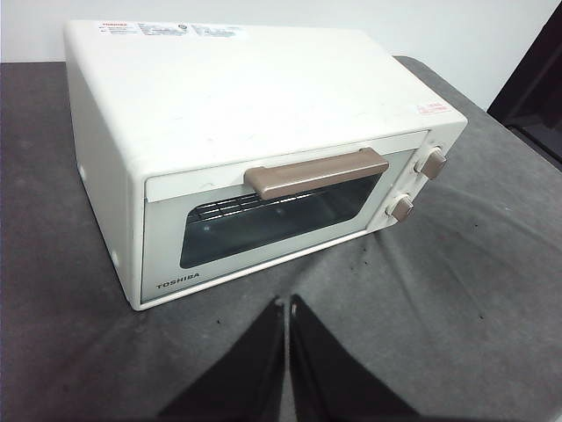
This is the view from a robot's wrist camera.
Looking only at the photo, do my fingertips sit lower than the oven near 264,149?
yes
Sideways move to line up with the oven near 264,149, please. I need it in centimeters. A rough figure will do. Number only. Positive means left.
2
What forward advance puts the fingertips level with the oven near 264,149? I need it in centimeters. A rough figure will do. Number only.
19
